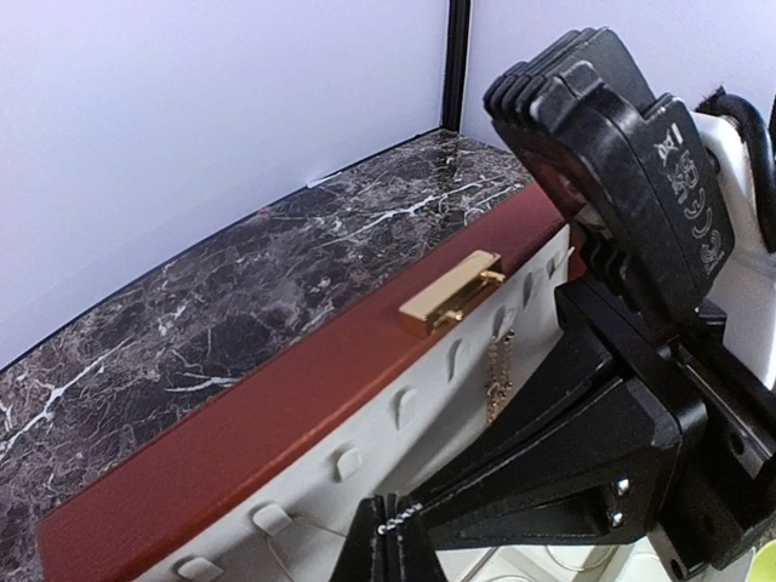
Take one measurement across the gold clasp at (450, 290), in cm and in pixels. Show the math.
Real size ≈ 1.1 cm
Edges: (440, 276), (467, 312)
Size in the image = √((467 - 440)² + (312 - 276)²) = 45 px
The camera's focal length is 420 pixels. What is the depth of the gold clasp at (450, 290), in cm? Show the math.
Distance = focal length · real size / size in the image = 420 · 1.1 / 45 = 10.3 cm
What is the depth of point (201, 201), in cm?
49.6
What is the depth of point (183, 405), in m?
0.324
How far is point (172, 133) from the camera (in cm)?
42.0
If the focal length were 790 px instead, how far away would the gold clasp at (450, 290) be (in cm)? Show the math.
Distance = focal length · real size / size in the image = 790 · 1.1 / 45 = 19.3 cm
